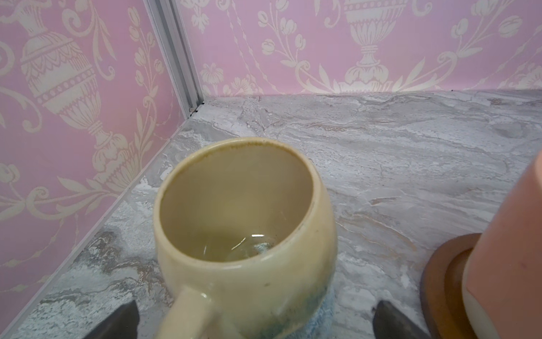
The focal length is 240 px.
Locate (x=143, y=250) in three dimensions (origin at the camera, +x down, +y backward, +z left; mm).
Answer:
(70, -215, 118)

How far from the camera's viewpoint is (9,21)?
21.7 cm

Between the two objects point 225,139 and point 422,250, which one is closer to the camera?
point 422,250

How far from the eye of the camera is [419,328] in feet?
0.26

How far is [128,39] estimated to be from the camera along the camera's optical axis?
1.146ft

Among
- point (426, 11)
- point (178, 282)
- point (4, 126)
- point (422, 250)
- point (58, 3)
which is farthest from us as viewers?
point (426, 11)

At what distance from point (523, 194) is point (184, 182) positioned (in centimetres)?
15.8

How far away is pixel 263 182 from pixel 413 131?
0.753ft

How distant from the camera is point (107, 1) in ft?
1.03

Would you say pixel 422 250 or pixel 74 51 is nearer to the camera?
pixel 422 250

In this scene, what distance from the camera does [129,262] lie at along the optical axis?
20.8 centimetres

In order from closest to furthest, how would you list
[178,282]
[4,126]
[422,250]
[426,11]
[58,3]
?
[178,282], [422,250], [4,126], [58,3], [426,11]

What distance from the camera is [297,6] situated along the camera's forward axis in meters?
0.38

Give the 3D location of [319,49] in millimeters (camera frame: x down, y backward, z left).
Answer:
(-179, -403, -76)

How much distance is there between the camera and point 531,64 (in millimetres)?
359

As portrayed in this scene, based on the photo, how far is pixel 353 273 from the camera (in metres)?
0.18

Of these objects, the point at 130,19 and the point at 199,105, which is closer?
the point at 130,19

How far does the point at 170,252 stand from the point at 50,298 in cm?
18.1

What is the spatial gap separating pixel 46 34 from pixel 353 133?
361 mm

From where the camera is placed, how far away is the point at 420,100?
355 millimetres

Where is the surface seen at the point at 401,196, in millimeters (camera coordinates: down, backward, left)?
(24, -233, -119)

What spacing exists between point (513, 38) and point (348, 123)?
242 mm

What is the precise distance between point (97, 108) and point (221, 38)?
0.23 meters
